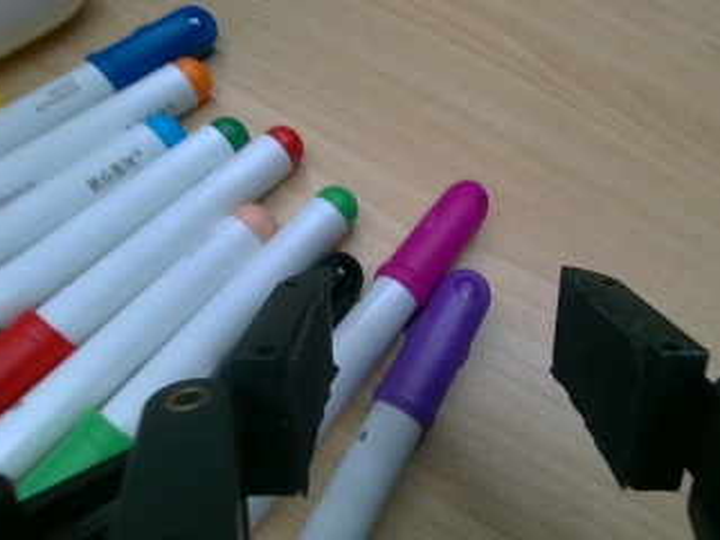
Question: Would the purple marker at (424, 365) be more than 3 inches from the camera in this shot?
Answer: yes

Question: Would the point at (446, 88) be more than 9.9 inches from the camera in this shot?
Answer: no

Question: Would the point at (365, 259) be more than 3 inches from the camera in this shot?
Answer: yes

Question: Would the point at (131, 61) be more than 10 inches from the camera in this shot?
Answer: no

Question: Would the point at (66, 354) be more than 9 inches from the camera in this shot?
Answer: no

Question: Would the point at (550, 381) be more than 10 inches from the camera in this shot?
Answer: no

